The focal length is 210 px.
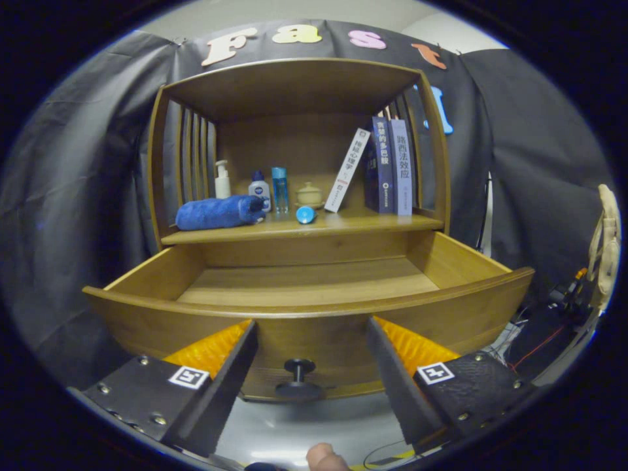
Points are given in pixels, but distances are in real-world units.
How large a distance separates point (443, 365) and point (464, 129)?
3.598 feet

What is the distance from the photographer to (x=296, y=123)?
60.7 cm

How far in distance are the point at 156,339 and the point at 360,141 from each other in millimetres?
570

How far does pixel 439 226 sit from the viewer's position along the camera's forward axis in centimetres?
35.0

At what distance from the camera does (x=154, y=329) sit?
13.7 cm

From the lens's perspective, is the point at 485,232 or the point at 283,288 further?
the point at 485,232

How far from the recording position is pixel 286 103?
501 millimetres

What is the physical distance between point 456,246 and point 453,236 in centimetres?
72.5

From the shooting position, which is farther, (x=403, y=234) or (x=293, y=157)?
(x=293, y=157)

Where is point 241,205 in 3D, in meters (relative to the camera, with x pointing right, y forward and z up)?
(-0.134, 0.380, 0.064)

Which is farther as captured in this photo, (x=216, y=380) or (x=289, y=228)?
(x=289, y=228)

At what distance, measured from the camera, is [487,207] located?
0.876m

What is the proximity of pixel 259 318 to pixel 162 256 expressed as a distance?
0.919 ft

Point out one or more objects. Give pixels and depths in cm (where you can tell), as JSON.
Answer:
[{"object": "wooden drawer", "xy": [307, 307]}, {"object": "small white bottle", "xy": [259, 190], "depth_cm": 57.7}, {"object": "rolled blue towel", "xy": [219, 212], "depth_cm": 36.9}, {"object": "small lidded pot", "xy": [310, 194], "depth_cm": 56.1}, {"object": "white pump bottle", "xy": [222, 180], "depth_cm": 53.9}, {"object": "countertop", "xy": [346, 226], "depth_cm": 34.9}]

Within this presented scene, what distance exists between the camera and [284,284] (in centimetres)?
39.6

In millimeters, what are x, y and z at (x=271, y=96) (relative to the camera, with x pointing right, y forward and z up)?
(-109, 440, 420)

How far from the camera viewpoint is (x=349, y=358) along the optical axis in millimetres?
145

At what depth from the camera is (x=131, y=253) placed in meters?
0.575
